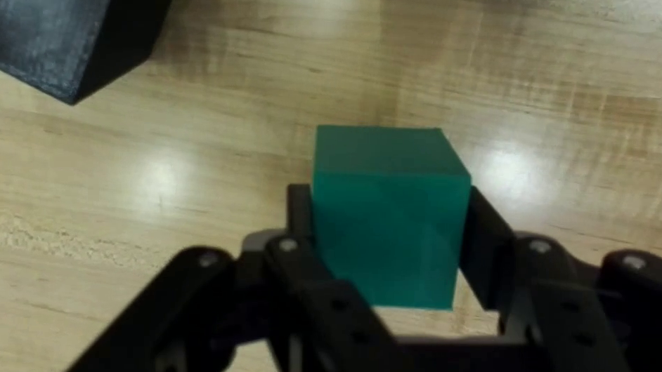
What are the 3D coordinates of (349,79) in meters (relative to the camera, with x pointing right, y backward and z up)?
(0.008, -0.214, 0.045)

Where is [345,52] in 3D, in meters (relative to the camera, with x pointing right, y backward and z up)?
(0.006, -0.210, 0.055)

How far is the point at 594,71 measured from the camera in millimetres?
210

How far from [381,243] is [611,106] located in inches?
4.94

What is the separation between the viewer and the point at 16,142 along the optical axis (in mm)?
235

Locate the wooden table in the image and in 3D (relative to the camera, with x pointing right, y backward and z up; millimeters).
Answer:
(52, 175), at (-135, -241, 5)

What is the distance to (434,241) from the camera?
0.153 m

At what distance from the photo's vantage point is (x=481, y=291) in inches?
5.79

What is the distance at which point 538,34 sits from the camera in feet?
0.669

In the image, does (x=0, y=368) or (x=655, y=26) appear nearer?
(x=655, y=26)

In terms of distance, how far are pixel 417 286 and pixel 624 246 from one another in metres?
0.134

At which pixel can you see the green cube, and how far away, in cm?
[392,232], 15.2 cm

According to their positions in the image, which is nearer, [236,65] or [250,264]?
[250,264]

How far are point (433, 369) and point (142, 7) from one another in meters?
0.146

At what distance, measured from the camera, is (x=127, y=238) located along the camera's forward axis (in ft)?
0.831

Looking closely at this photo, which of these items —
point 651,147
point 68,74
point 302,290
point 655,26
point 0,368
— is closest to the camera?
point 302,290

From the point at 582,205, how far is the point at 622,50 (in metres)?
0.067

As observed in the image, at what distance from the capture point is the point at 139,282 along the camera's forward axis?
264 millimetres

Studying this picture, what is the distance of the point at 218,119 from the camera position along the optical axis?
22.4 cm
